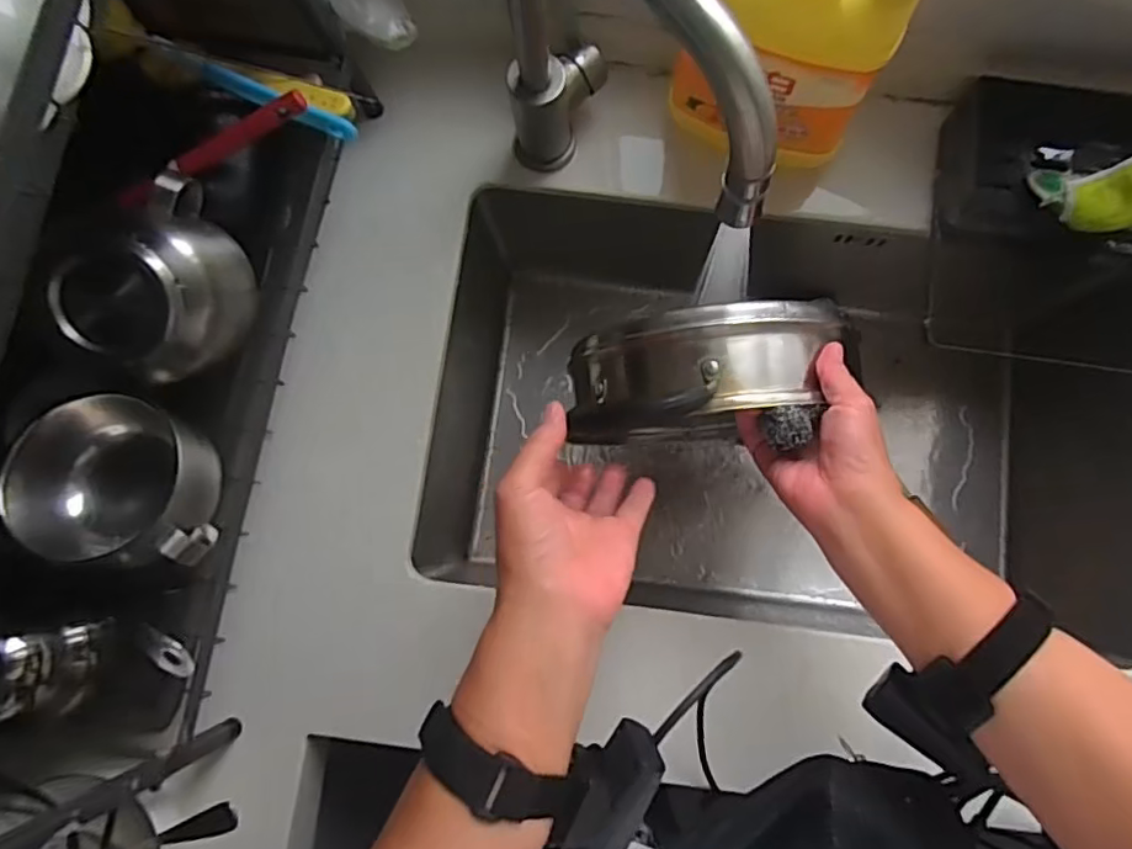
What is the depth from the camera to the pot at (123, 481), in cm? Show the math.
Edge pixels: (0, 481), (222, 481)
Physical span parallel to the image plane ~ 14.9 cm
Apparent span = 222 - 0 = 222 px
Focal length ~ 690 px
Depth = focal length * physical span / apparent span = 690 * 14.9 / 222 = 46.3 cm
